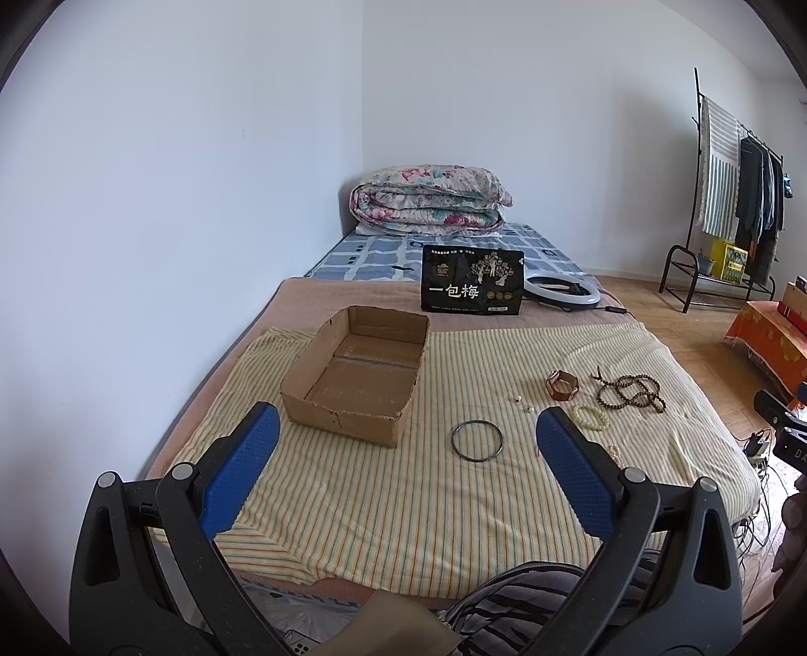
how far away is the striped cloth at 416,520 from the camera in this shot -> 0.287 meters
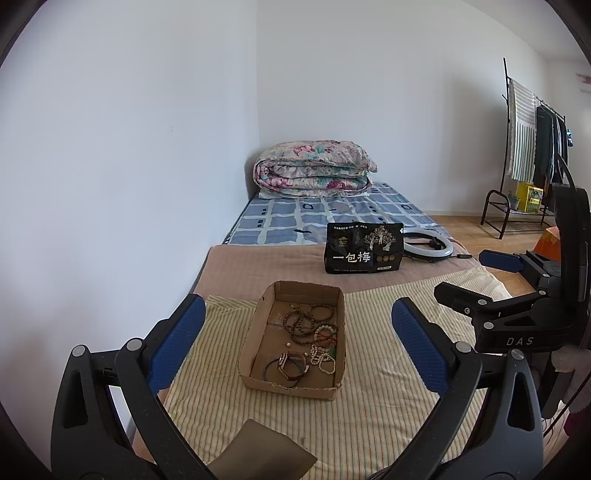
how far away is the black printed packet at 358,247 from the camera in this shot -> 0.635 meters
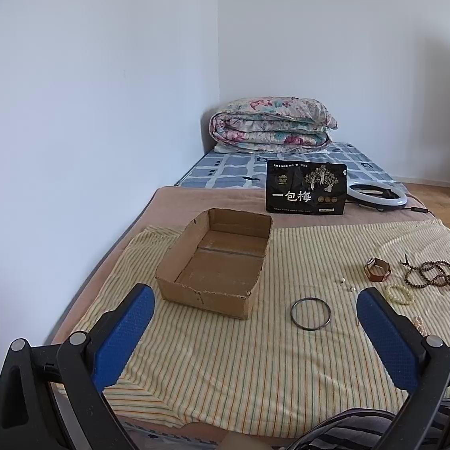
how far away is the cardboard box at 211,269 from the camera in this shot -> 0.486 meters
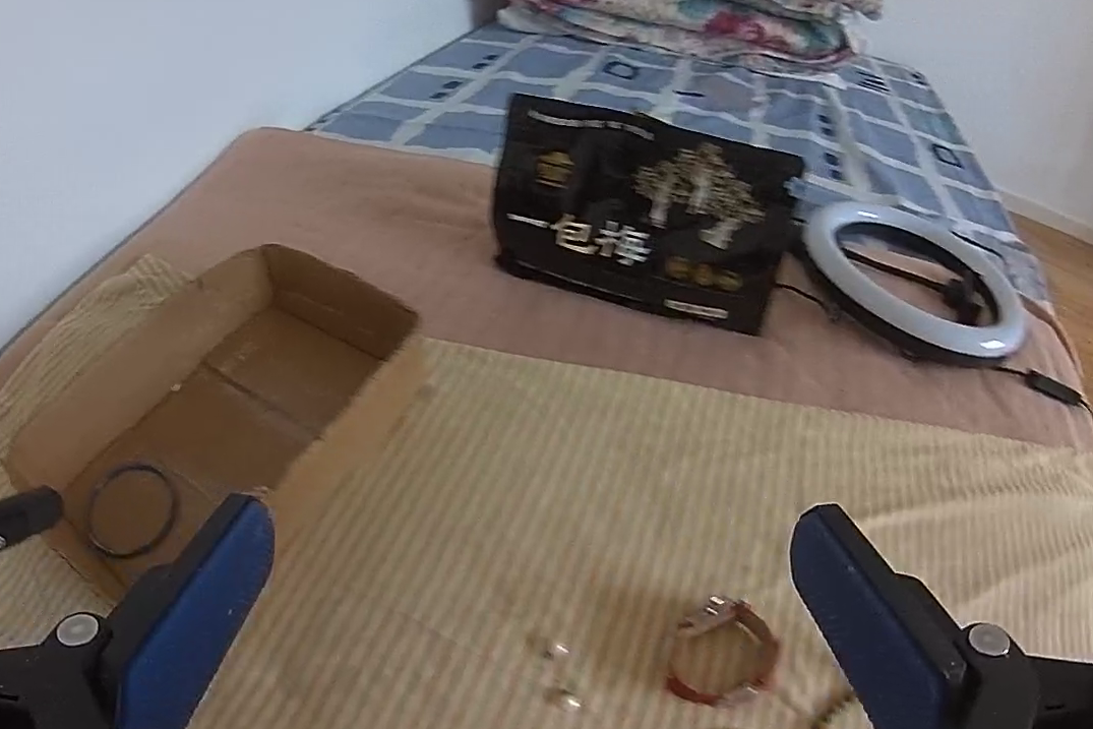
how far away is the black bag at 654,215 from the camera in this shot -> 0.467 meters
